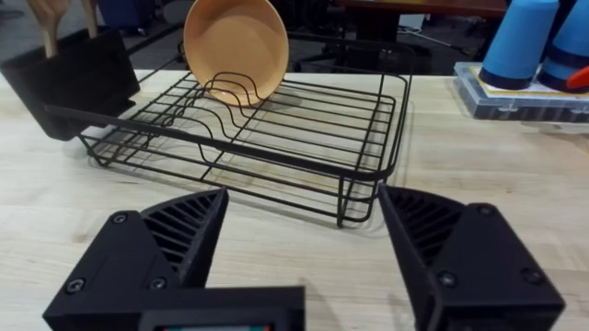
please estimate depth for the rack at x=294, y=130
Round it.

Approx. 50 centimetres

I'd like to know how much farther the spot at x=171, y=99 is than the spot at x=425, y=176 from where the camera is. Round it.

Approx. 15 centimetres

What's the range from the camera to the spot at x=442, y=28? Round it.

Approx. 347 centimetres

What's the z-distance of the spot at x=183, y=103 from the camera? Round it.

Approx. 56 centimetres

Nearer to camera: the spot at x=31, y=110, or the spot at x=308, y=83?

The spot at x=31, y=110

Range to the spot at x=362, y=282? Round it.

Approx. 31 centimetres

Estimate, in the real 3D scene, the distance from the rack at x=294, y=130 to the spot at x=362, y=282. Round it.

Approx. 25 centimetres

If you measured straight from the spot at x=171, y=99 to the spot at x=183, y=103 with a ruler, what would you get? Round it.

Approx. 3 centimetres

